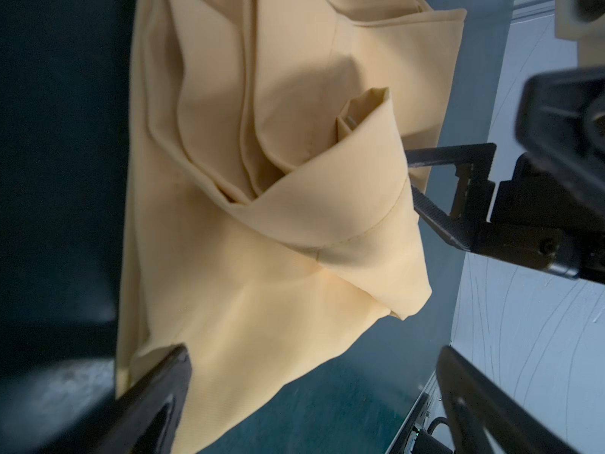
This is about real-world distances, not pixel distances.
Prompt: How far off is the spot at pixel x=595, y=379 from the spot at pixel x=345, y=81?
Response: Approx. 72.4 cm.

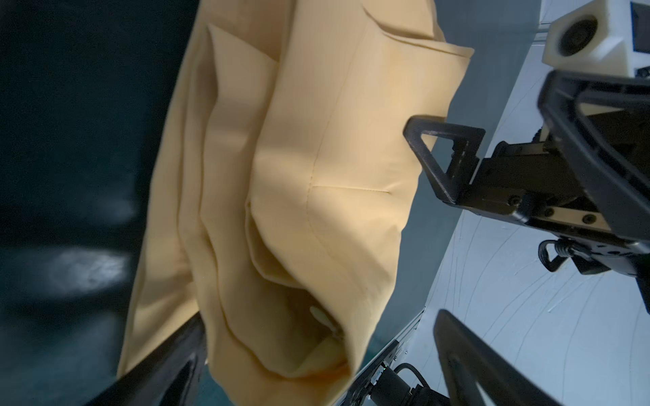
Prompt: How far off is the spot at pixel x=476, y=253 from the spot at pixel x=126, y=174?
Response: Approx. 71.2 cm.

